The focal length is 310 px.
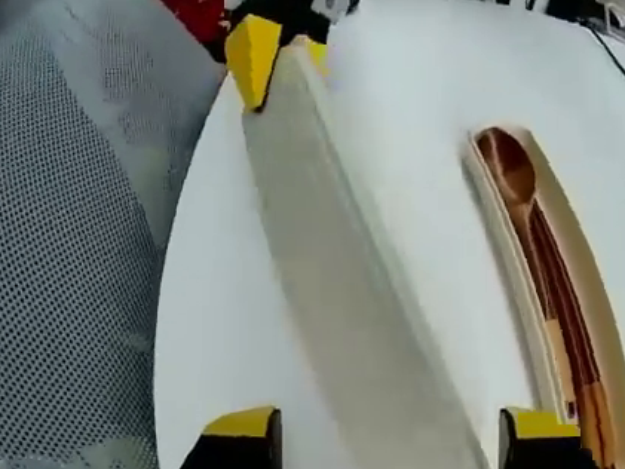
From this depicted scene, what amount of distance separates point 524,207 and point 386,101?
0.468 ft

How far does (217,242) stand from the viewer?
197mm

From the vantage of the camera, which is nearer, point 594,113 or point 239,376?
point 239,376

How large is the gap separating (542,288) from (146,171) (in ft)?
0.954

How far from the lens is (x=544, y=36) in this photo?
0.310 m

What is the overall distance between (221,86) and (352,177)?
0.845 feet

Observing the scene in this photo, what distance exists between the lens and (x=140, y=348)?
18.5 centimetres

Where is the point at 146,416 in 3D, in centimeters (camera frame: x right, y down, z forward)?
(-11.8, 11.1, 16.2)

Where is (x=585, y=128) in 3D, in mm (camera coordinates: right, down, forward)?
(248, -115, 203)

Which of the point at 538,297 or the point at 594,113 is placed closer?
the point at 538,297

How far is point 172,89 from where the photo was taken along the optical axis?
265mm

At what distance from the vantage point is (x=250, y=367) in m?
0.153

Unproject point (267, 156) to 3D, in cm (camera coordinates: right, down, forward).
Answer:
(-2.2, -3.6, 14.3)

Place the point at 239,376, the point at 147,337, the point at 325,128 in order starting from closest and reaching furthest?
1. the point at 325,128
2. the point at 239,376
3. the point at 147,337

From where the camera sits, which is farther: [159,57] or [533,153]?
[159,57]

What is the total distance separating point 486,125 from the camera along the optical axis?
0.701 feet

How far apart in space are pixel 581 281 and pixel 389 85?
22.0 cm

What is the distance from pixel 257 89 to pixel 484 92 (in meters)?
0.213

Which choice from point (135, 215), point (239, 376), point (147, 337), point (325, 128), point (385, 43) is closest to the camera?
point (325, 128)

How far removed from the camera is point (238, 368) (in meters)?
0.154

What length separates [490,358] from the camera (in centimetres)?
13.1

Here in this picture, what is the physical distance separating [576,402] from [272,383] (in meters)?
0.160

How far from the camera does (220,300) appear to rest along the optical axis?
0.576 feet
